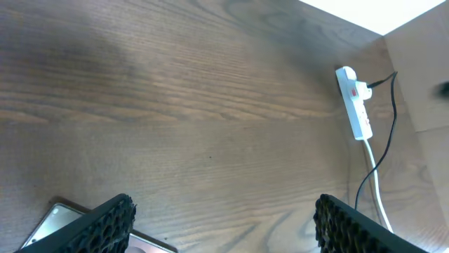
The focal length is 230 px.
- How far the fingers are from the phone? Use meters. Just the number.
= 0.237
